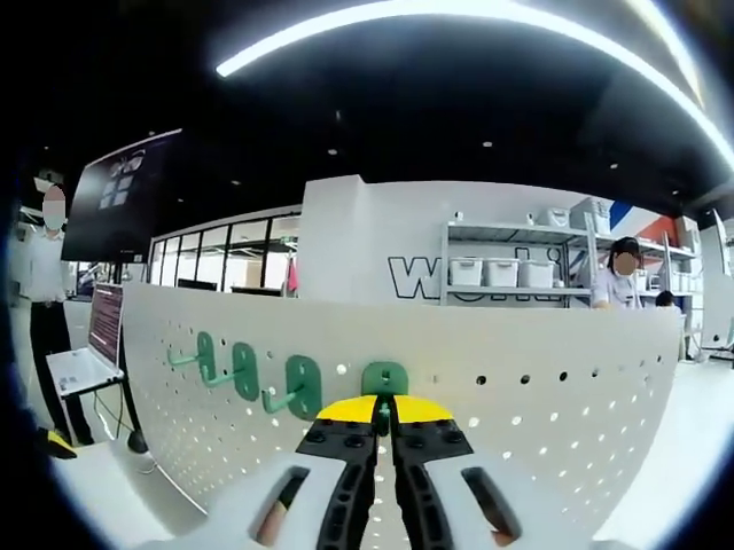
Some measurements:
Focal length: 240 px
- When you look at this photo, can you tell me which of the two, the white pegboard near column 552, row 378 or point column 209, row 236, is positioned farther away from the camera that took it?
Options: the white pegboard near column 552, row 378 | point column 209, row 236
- point column 209, row 236
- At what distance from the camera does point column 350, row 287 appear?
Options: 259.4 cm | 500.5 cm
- 259.4 cm
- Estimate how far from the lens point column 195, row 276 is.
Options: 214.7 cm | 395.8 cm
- 395.8 cm
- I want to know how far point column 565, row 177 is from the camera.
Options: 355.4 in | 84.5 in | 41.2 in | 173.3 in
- 84.5 in
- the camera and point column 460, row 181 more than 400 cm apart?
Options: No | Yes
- No
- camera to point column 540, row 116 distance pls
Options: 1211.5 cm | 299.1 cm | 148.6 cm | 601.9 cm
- 148.6 cm
